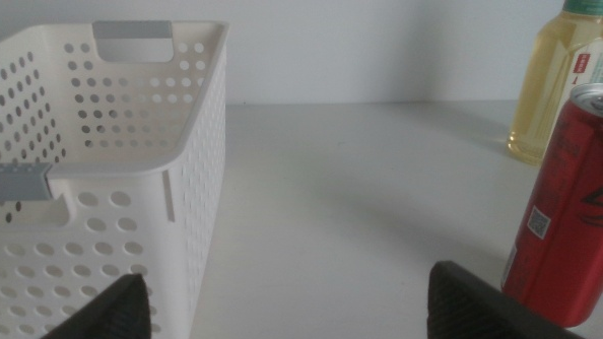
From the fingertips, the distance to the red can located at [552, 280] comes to 22.1 centimetres.
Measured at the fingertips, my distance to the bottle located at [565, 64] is 42.3 centimetres.
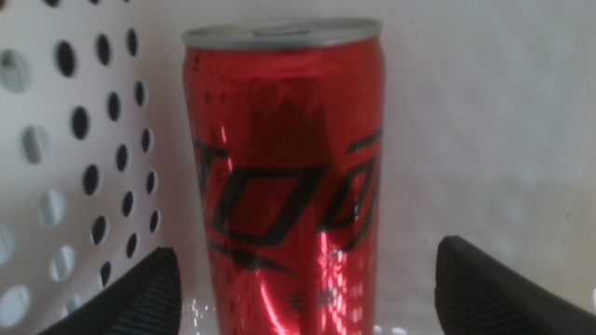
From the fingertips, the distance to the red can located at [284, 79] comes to 5.7 centimetres.
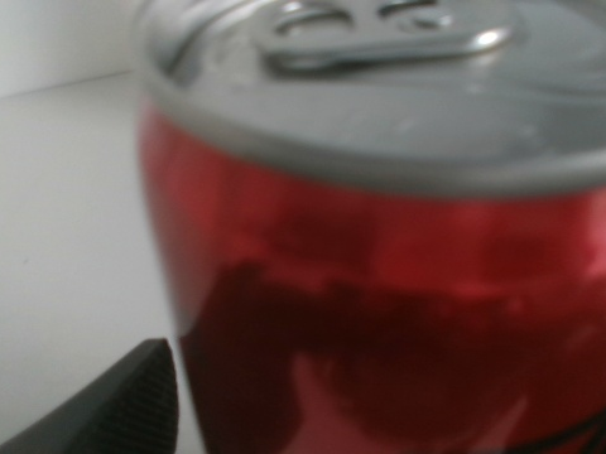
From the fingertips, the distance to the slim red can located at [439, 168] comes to 21.0 centimetres.
